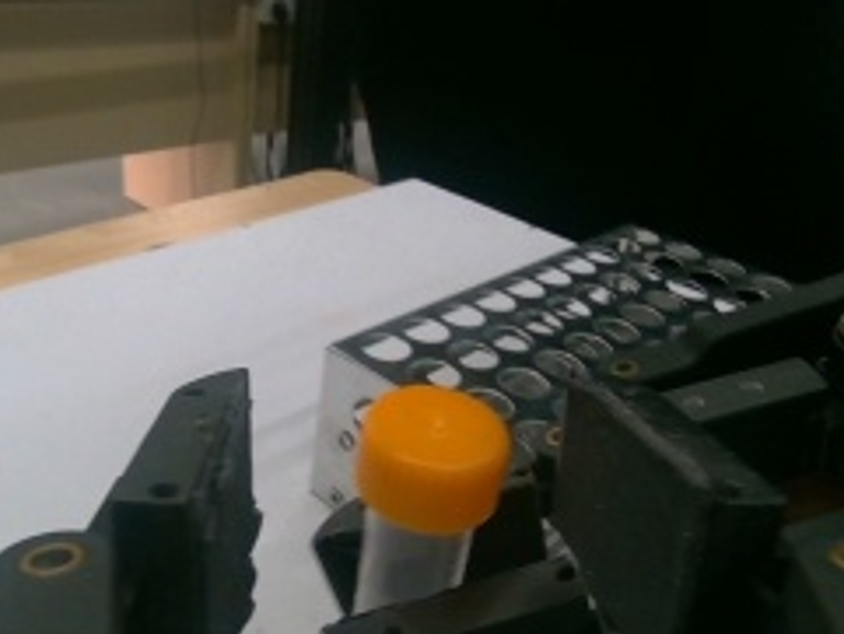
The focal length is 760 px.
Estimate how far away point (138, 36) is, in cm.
154.7
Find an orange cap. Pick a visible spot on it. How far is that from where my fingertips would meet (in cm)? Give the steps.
Where the fingertips would meet: at (396, 433), depth ≈ 11.2 cm
Orange cap: at (436, 436), depth ≈ 11.0 cm
Forward = object depth - fingertip depth = 11.0 - 11.2 = -0.2 cm
Right of the fingertips ≈ 0.6 cm
Down from the fingertips ≈ 0.0 cm
Straight-line distance = √(forward² + right² + down²) = √((-0.2)² + 0.6² + 0.0²) = 0.6 cm
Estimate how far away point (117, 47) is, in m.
1.533
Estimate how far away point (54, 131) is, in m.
1.542
